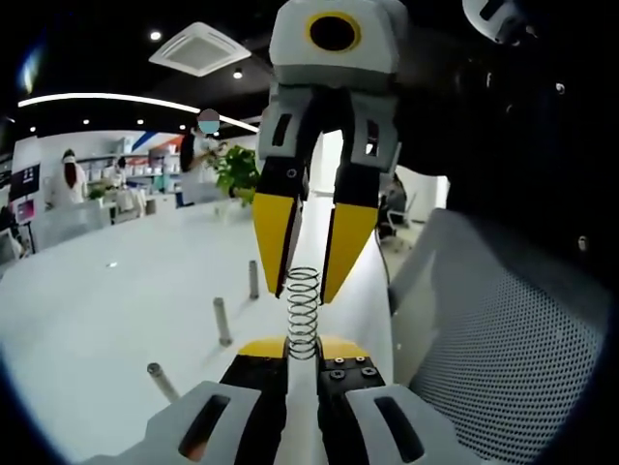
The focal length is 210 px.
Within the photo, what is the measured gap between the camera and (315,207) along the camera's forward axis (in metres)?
1.22

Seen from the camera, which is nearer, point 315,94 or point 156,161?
point 315,94

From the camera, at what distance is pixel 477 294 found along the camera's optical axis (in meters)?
0.14

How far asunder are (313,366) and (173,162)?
5.18 metres

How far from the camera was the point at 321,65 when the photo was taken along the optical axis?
0.289 ft

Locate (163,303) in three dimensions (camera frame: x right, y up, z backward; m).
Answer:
(-0.218, -0.096, -0.243)

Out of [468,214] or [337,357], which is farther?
[468,214]

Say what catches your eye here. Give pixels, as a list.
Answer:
- small steel spring [303, 312]

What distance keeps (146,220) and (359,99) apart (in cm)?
111.5

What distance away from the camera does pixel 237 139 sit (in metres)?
5.03

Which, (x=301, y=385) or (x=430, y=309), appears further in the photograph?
(x=430, y=309)

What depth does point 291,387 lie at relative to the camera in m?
0.15

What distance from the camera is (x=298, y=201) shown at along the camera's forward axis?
97mm

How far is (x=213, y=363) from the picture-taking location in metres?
0.17

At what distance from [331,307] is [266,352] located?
0.21 metres

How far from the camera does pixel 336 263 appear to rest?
3.50 inches

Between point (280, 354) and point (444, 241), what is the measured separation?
259mm

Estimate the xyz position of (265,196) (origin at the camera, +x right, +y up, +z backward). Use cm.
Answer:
(-2.0, 2.1, -9.4)
